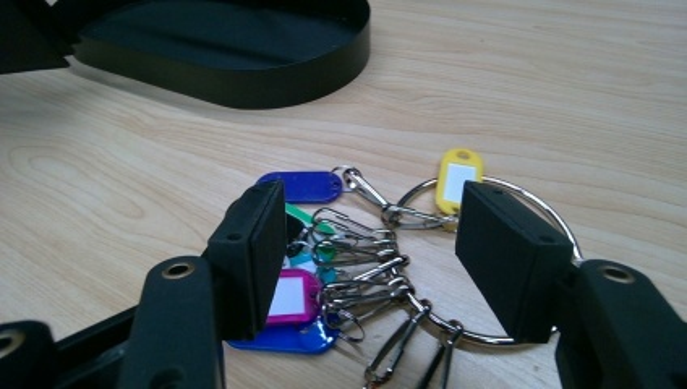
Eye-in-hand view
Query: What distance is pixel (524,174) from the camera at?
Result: 0.189 m
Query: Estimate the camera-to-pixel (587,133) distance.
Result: 0.208 m
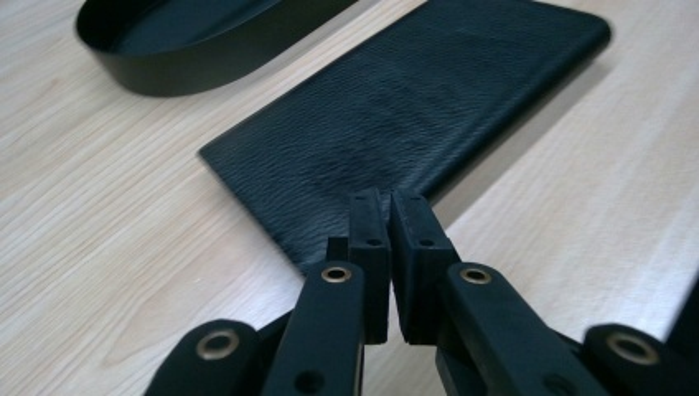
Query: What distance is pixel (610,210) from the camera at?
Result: 0.140 m
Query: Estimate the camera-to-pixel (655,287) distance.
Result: 0.122 m
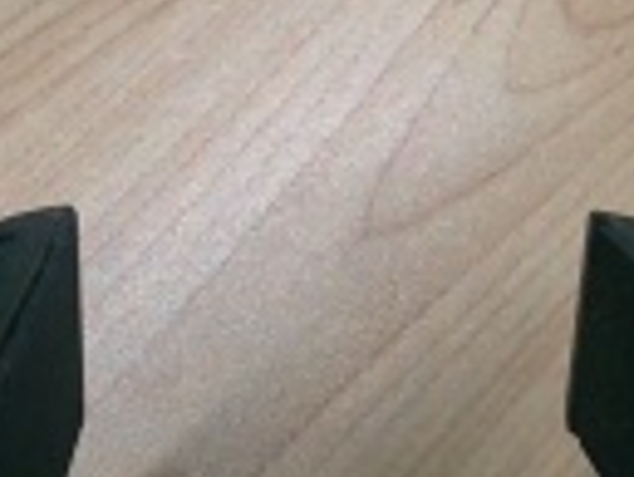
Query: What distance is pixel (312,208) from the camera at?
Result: 0.138 m
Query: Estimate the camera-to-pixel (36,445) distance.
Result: 0.084 m
